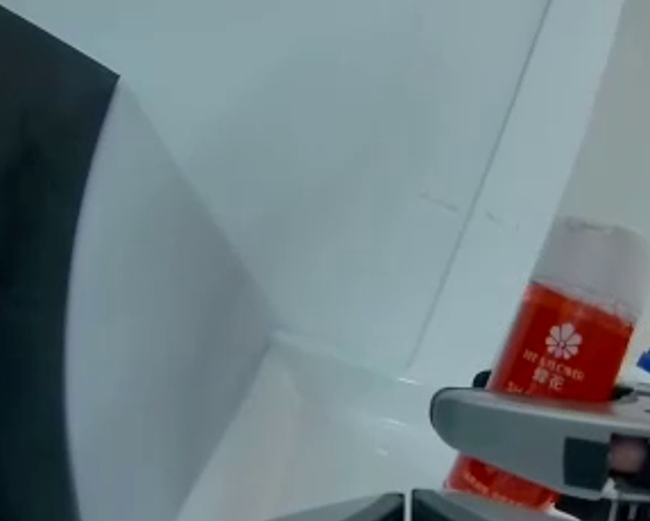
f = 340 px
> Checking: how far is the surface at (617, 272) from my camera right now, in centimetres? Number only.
11.6
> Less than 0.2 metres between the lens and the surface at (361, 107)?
Nope.
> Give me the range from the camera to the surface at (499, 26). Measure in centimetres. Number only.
31.8
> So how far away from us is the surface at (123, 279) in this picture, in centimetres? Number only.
38.8
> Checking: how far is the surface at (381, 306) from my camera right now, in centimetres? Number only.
36.1
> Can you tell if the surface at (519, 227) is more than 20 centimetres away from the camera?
Yep.
